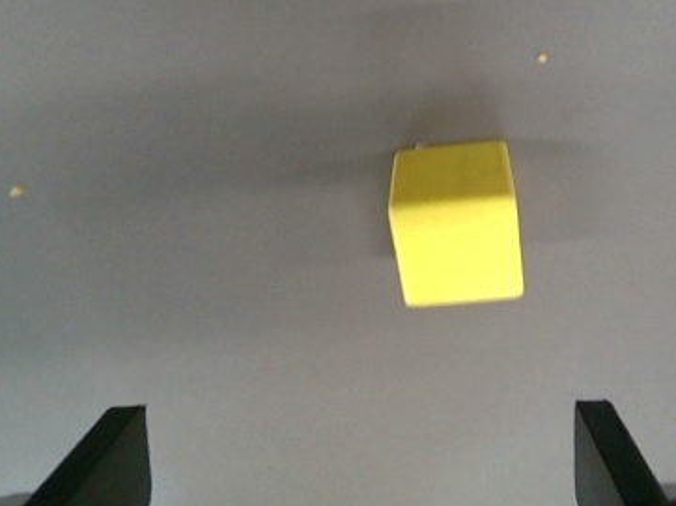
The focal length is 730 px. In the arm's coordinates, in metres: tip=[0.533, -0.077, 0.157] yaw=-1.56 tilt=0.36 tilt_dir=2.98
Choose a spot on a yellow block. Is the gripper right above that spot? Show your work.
Yellow block: pixel (452, 200)
Where the gripper would land: (403, 118)
Offset right in the picture ≈ 0.021 m
Offset up in the picture ≈ -0.014 m
Picture right, in the arm's axes = (cos(yaw), sin(yaw)) = (cos(-1.56), sin(-1.56)) = (0.011, -1.000)
Picture up, in the arm's axes = (-sin(yaw), cos(yaw)) = (1.000, 0.011)
Move = offset right × picture right + offset up × picture up = 0.021 × (0.011, -1.000) + (-0.014) × (1.000, 0.011) = (-0.014, -0.021) m
Target = tip + move = (0.533, -0.077) + (-0.014, -0.021) = (0.519, -0.098) m
Distance to move = √((-0.014)² + (-0.021)²) = 0.025 m
Lined up (within 0.02 m)? 0.025 ≥ 0.02, so no
